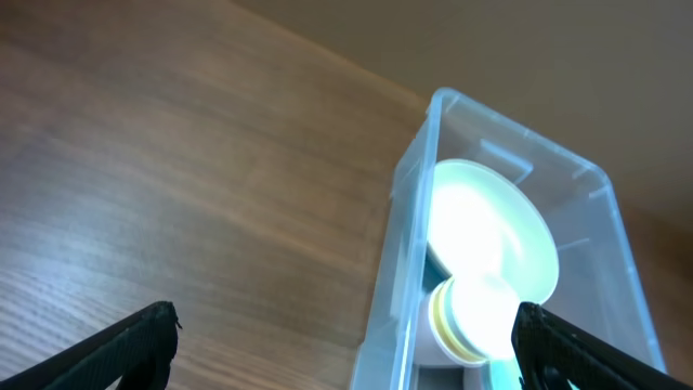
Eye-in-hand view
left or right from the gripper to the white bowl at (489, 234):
right
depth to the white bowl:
472 mm
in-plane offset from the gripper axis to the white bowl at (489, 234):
right by 192 mm, down by 182 mm
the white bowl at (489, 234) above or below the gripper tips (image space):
above
